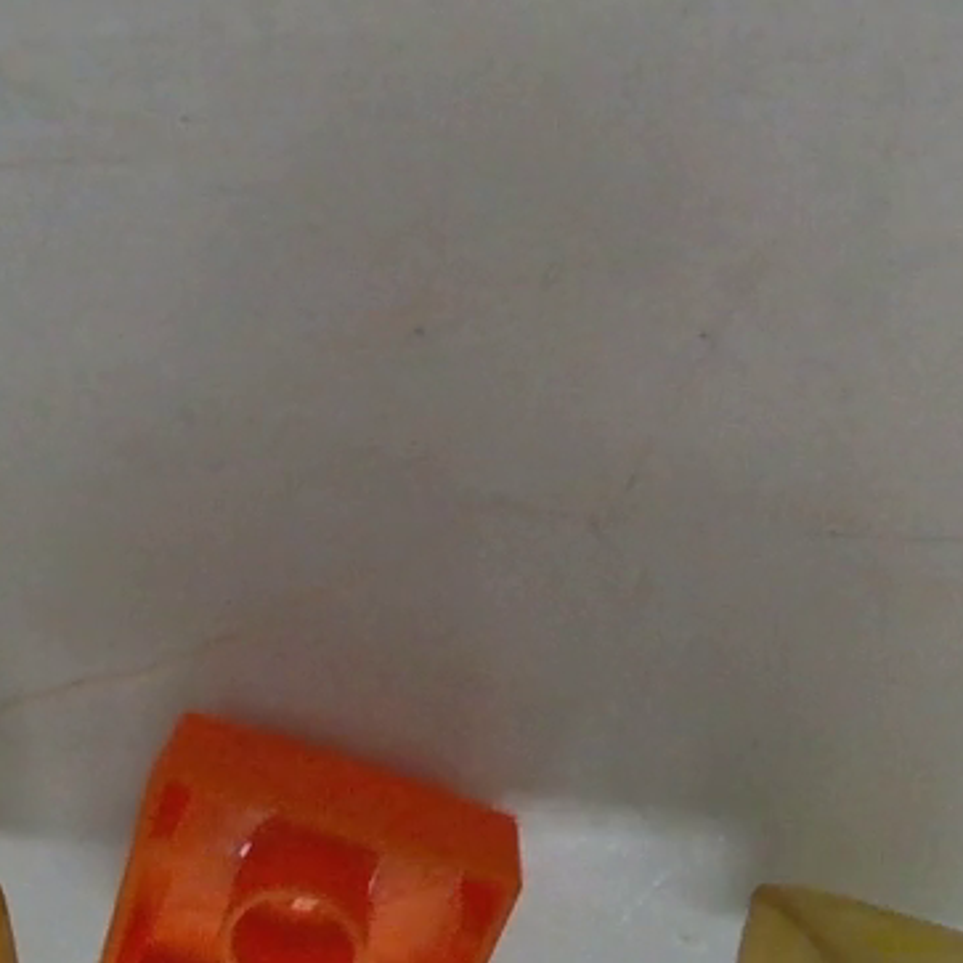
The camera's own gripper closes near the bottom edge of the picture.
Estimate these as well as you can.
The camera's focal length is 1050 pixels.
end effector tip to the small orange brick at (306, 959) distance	0.3 inches
